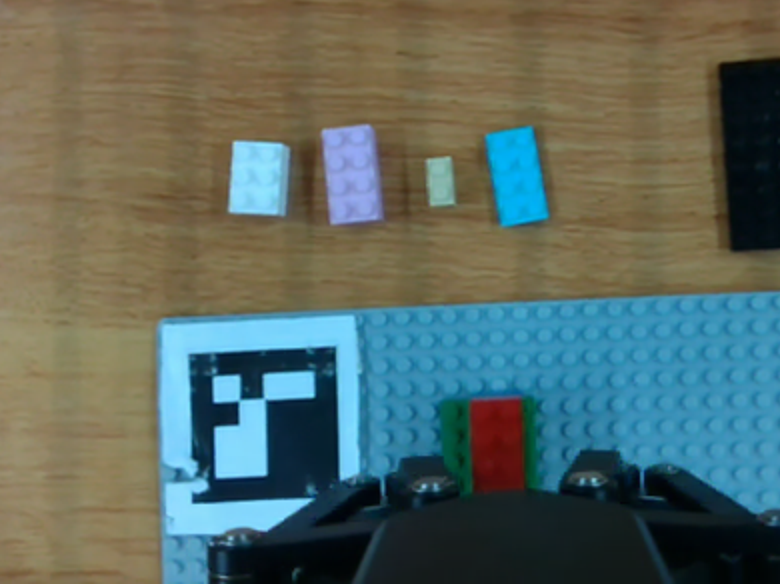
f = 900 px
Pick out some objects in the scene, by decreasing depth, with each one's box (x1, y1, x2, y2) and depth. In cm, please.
- black and white marker: [160, 316, 360, 536]; 30.6 cm
- blue lego brick: [486, 128, 550, 226]; 30.5 cm
- green lego brick: [438, 400, 472, 496]; 30.2 cm
- white lego brick: [426, 156, 456, 208]; 30.2 cm
- white lego brick: [228, 140, 290, 216]; 30.2 cm
- purple lego brick: [322, 124, 384, 226]; 30.1 cm
- red lego brick: [470, 398, 526, 492]; 28.2 cm

